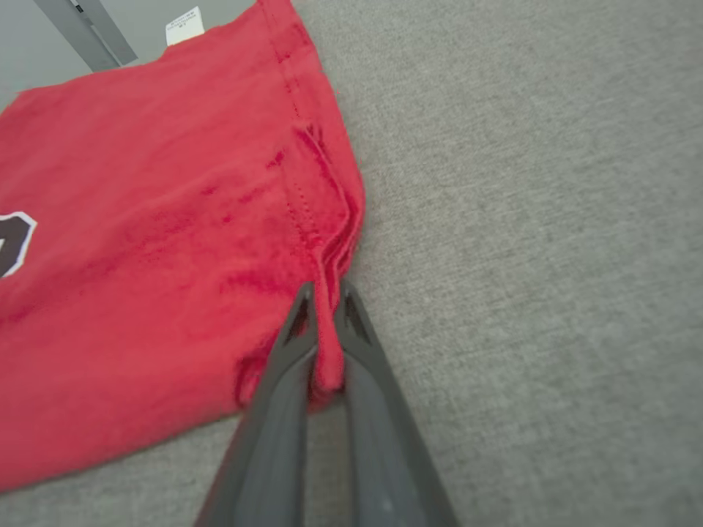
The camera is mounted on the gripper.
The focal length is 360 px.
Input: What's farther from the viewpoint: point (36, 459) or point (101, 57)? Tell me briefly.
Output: It would be point (101, 57).
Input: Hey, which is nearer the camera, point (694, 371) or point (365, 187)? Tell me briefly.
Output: It's point (694, 371).
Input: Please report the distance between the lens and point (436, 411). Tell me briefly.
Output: Roughly 8.4cm.
